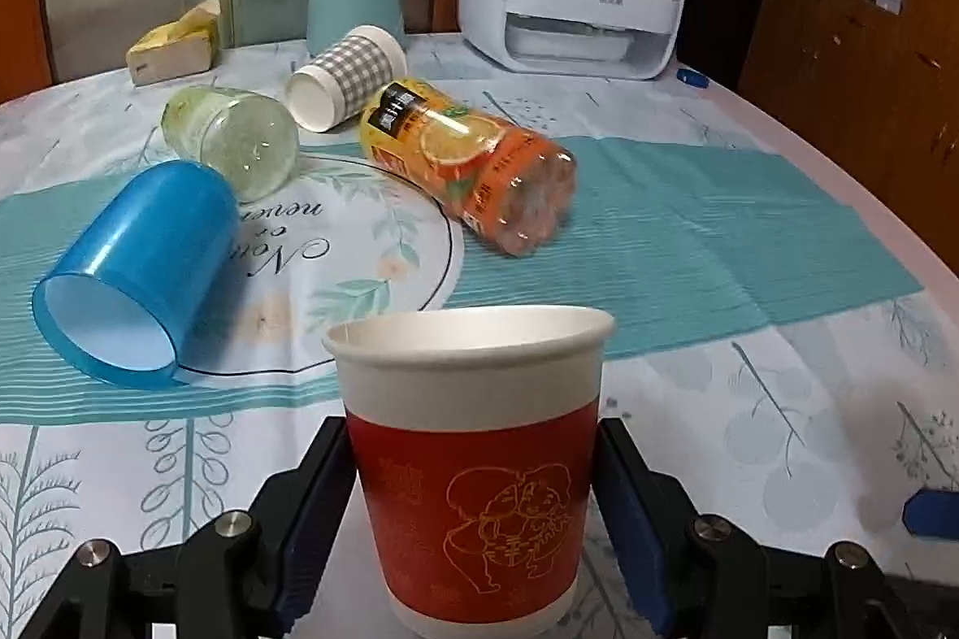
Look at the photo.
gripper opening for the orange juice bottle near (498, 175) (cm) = 5.3
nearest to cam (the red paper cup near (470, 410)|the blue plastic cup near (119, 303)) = red paper cup
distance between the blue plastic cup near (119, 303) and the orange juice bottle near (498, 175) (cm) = 17.2
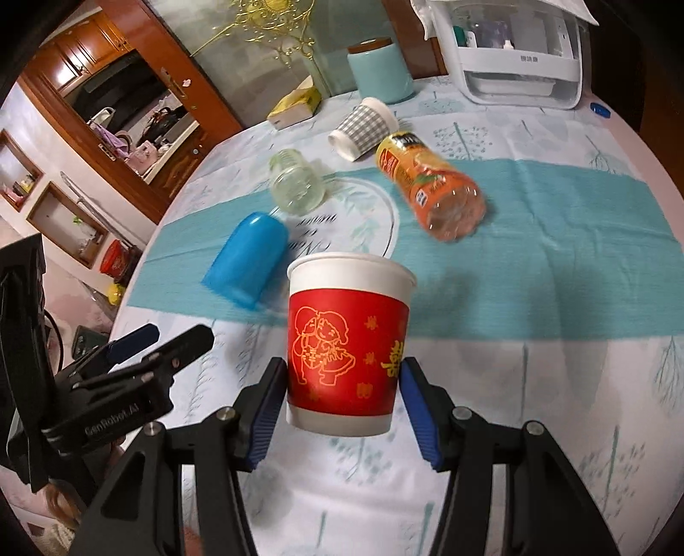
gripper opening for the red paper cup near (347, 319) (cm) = 4.9
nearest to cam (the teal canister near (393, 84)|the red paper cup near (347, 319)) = red paper cup
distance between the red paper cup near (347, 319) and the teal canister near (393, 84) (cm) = 48.4
